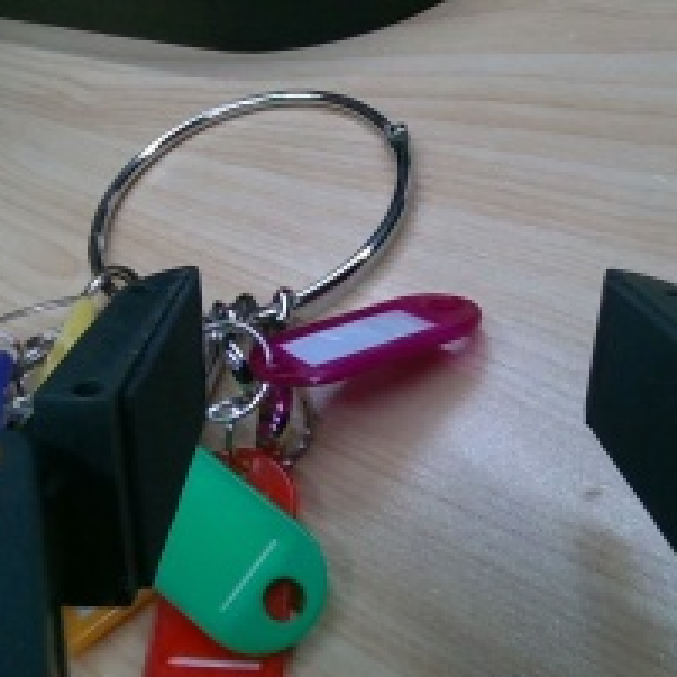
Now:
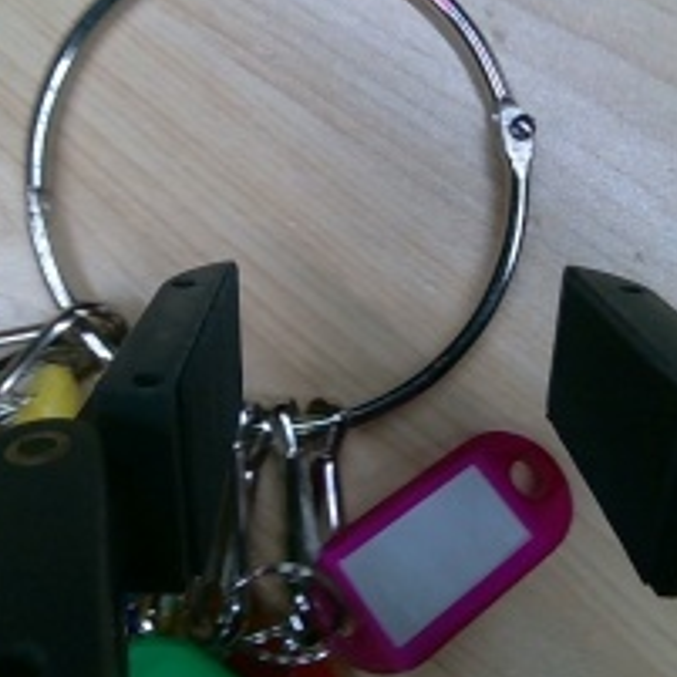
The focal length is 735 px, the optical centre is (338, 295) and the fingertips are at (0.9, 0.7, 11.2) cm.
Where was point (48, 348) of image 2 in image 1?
[88, 295]
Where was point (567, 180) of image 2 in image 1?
[439, 157]
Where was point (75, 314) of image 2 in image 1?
[106, 272]
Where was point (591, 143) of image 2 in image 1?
[453, 139]
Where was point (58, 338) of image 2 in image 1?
[96, 287]
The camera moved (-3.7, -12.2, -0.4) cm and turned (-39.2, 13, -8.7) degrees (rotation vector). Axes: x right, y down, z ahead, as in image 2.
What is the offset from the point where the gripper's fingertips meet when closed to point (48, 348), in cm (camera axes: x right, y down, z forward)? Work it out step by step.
Match in image 1: (88, 295)
Lens distortion: small
Without the rotation = (88, 295) rotated by (39.2, -13, 8.7) degrees = (-199, -438)
Disparity in y = -438 - 348 = -786 px
Pixels from centre = -438 - 295 = -733 px
Depth = (focal length · move down - pixels from centre · move ahead) / disparity = (735 · (-12.2) - (-733) · (-0.4)) / (-786) = (-8967 - 293.2) / (-786) = -9260.2 / (-786) = 11.8 cm
Right of the camera = (x - centre x) · depth / focal length = (48 - 338) · 11.8 / 735 = -4.7 cm
Down from the camera = (y - centre y) · depth / focal length = (348 - 295) · 11.8 / 735 = 0.9 cm
From the fingertips = (right, down, depth) - fingertips = (-4.7, 0.9, 11.8) - (0.9, 0.7, 11.2) = (-5.6, 0.2, 0.6) cm
Between the fingers? no
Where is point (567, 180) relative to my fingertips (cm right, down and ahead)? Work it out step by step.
Match in image 1: (439, 157)
Lens distortion: small
Without the rotation = (439, 157) rotated by (39.2, -13, 8.7) degrees = (355, -552)
Disparity in y = -552 - 180 = -732 px
Pixels from centre = -552 - 295 = -847 px
Depth = (focal length · move down - pixels from centre · move ahead) / disparity = (735 · (-12.2) - (-847) · (-0.4)) / (-732) = (-8967 - 338.8) / (-732) = -9305.8 / (-732) = 12.7 cm
Right of the camera = (x - centre x) · depth / focal length = (567 - 338) · 12.7 / 735 = 4.0 cm
Down from the camera = (y - centre y) · depth / focal length = (180 - 295) · 12.7 / 735 = -2.0 cm
From the fingertips = (right, down, depth) - fingertips = (4.0, -2.0, 12.7) - (0.9, 0.7, 11.2) = (3.1, -2.7, 1.5) cm
Between the fingers? no
